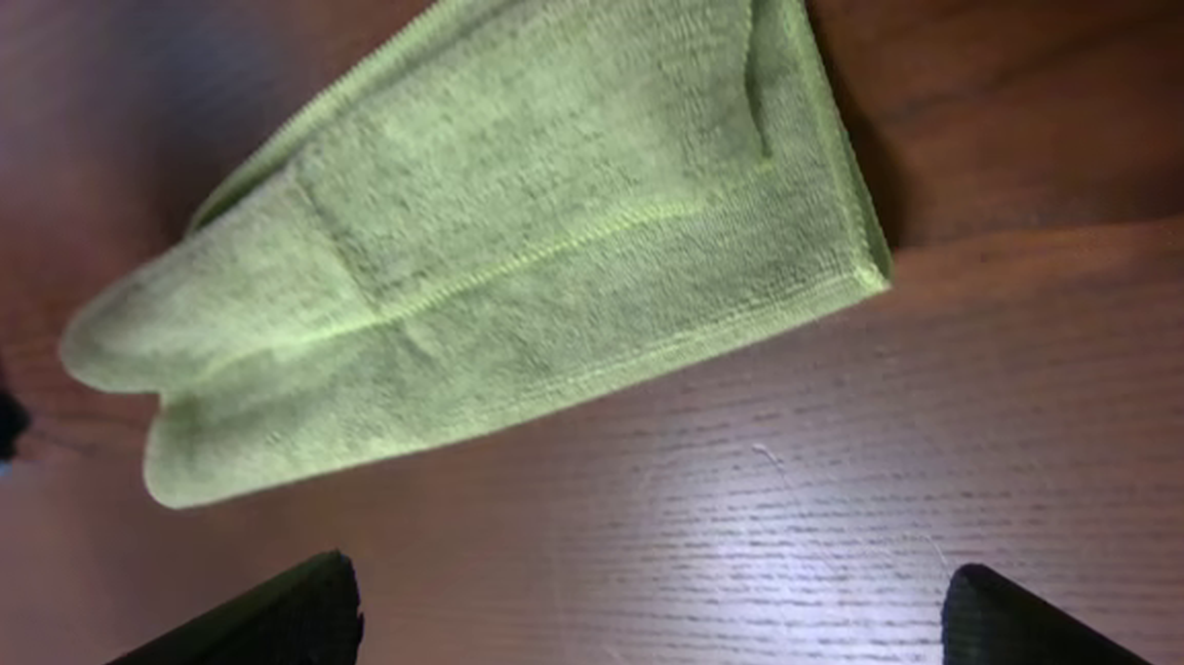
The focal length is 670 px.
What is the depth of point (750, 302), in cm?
16.1
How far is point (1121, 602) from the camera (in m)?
0.153
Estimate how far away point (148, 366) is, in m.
0.261
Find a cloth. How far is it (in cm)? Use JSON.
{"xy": [555, 208], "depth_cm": 18.5}
